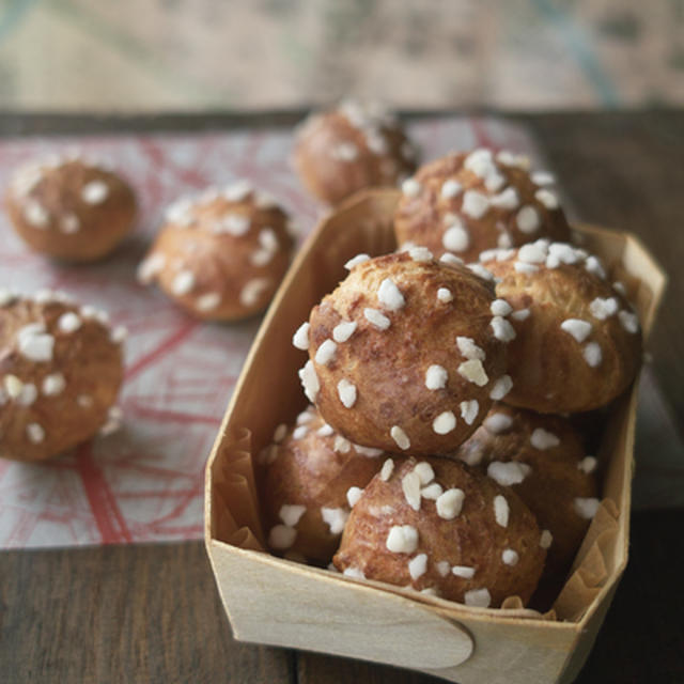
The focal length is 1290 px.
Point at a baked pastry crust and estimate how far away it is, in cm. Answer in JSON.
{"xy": [442, 534], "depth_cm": 29.7}
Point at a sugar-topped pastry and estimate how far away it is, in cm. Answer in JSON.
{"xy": [406, 353], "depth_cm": 30.1}
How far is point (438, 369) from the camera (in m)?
0.298
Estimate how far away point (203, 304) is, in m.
0.429
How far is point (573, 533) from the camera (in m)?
0.322
